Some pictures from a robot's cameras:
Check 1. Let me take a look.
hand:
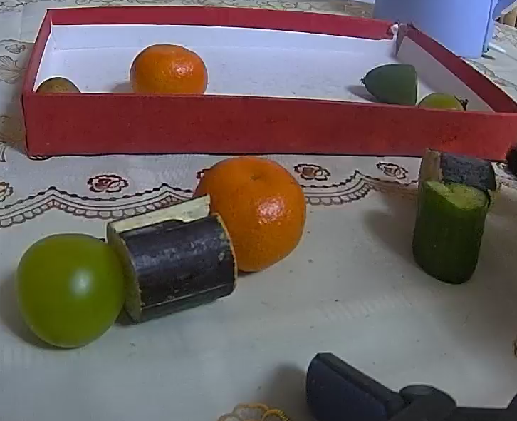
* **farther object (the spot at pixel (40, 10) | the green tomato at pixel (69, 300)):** The spot at pixel (40, 10)
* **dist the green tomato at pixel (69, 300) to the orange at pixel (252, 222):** 6.9cm
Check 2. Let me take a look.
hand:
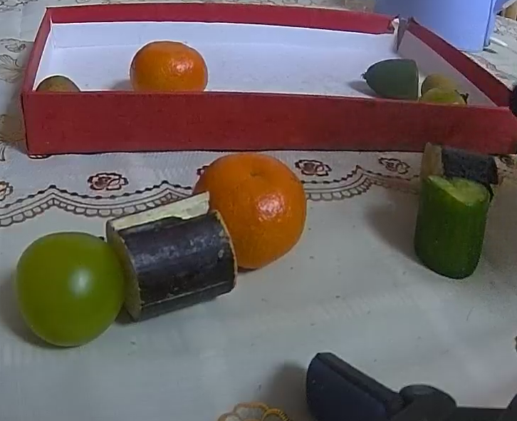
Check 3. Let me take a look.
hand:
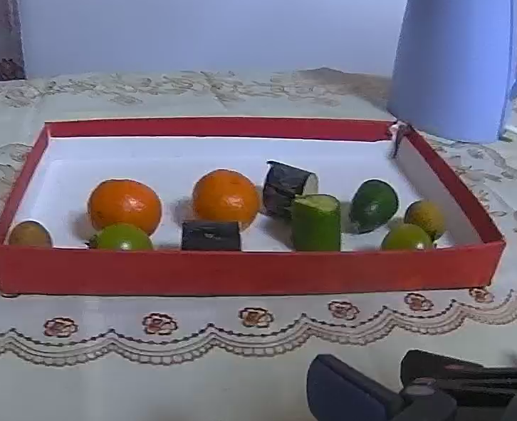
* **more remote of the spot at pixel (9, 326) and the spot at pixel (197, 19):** The spot at pixel (197, 19)
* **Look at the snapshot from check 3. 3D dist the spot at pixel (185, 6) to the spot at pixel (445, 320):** 103.4cm
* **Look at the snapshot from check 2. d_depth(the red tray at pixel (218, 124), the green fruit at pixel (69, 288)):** 11.9cm
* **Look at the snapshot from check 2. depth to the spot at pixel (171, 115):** 24.7cm
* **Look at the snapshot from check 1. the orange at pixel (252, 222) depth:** 18.1cm
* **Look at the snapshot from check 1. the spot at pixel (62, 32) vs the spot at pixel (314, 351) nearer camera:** The spot at pixel (314, 351)
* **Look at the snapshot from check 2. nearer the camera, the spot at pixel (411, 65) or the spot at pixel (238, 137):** The spot at pixel (238, 137)
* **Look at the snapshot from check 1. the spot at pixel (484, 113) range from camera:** 29.7cm
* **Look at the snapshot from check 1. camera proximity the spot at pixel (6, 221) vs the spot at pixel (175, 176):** The spot at pixel (6, 221)
